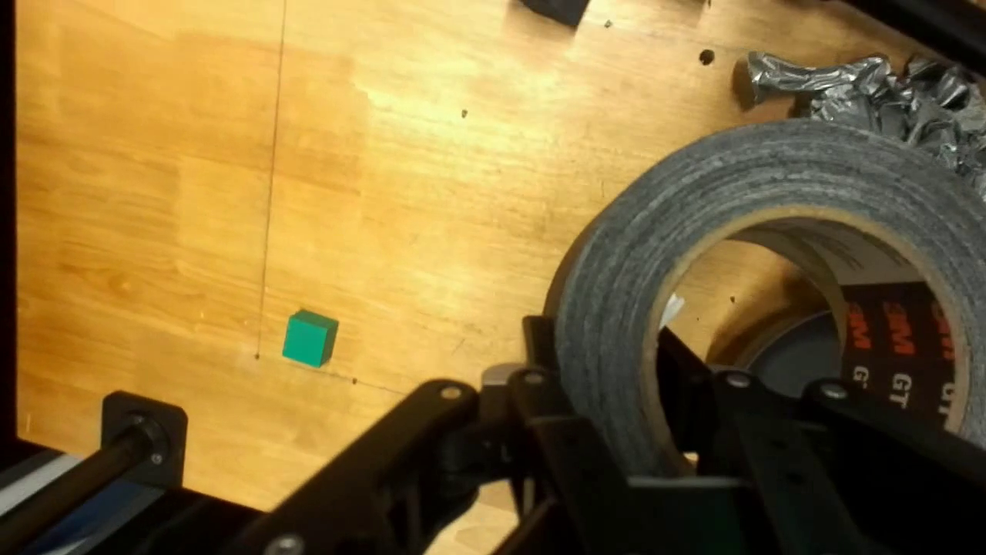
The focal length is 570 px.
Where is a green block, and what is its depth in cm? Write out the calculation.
Position in the image: (307, 339)
Edges: (303, 364), (315, 313)
Span in the image = √((315 − 303)² + (364 − 313)²) = 52 px
Real span ≈ 4.0 cm
Depth = focal length × real span / span in the image = 570 × 4.0 / 52 = 43.8 cm
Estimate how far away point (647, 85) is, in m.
0.380
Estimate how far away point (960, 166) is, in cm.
32.8
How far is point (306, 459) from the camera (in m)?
0.492
